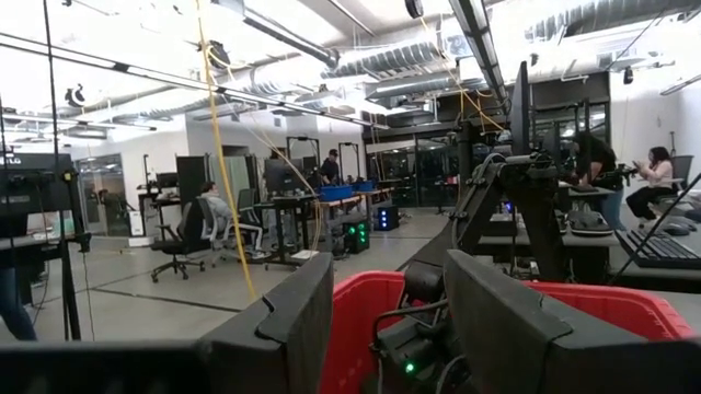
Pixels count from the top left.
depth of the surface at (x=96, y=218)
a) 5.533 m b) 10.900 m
a
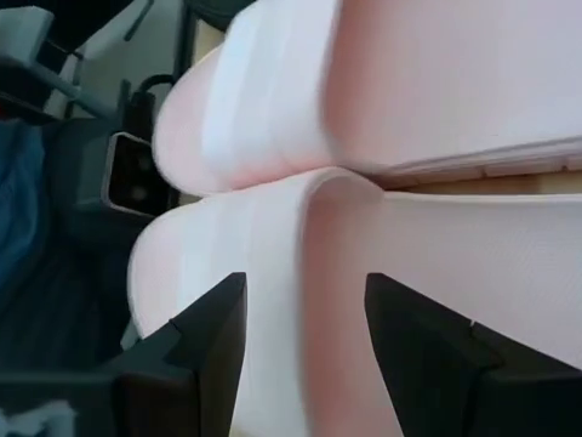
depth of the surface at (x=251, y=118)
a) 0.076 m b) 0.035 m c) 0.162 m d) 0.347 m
c
